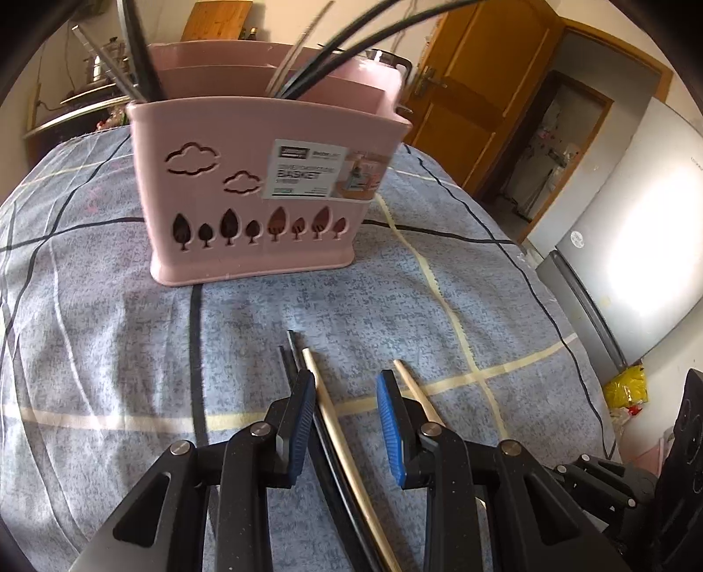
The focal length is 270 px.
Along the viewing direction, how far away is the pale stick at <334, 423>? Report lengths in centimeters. 12.3 cm
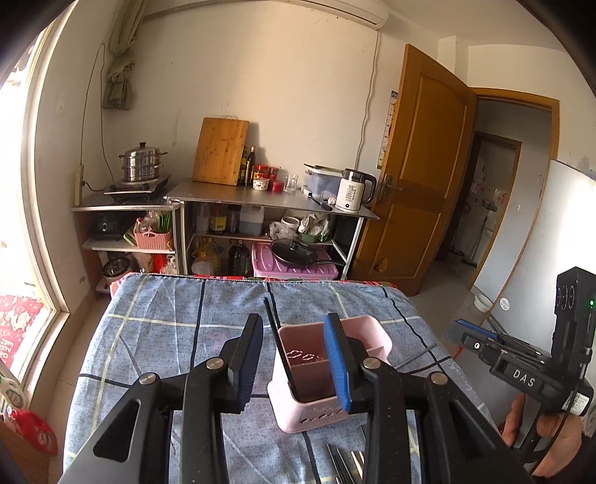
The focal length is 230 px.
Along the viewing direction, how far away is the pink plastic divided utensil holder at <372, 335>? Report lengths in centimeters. 31.4 cm
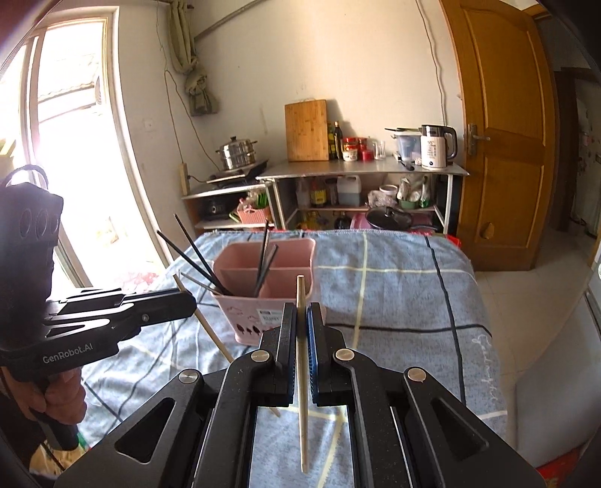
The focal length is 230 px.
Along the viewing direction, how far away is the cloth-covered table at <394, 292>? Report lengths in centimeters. 39.6 cm
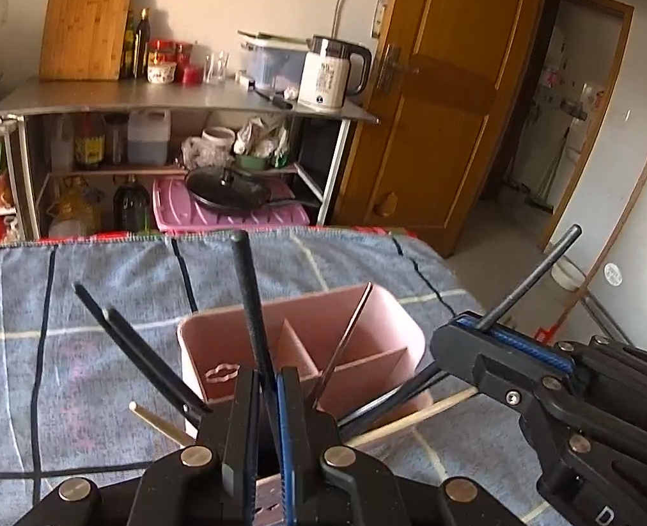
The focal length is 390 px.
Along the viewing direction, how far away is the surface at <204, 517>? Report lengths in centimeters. 6.4 cm
